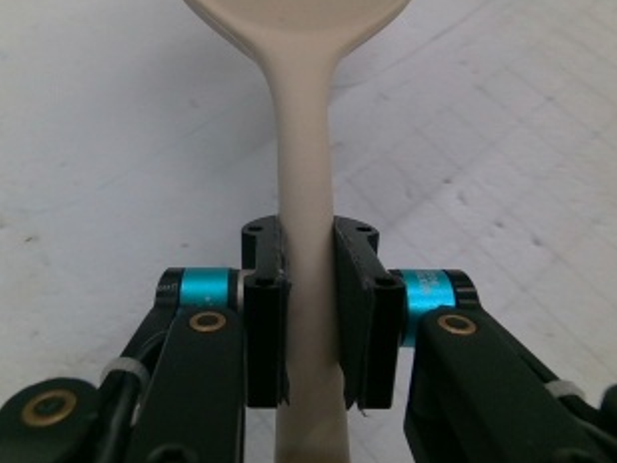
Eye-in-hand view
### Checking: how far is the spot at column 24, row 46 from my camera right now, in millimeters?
The depth is 190 millimeters.

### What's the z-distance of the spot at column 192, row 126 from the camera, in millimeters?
Around 179 millimeters.

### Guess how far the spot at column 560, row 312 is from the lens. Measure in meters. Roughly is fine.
I'd say 0.16 meters.

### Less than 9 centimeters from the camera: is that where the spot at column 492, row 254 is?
Nope

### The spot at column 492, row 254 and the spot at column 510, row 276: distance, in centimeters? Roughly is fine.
About 1 centimeter, straight-line.

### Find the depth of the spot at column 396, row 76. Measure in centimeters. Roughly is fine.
It's 20 centimeters away.

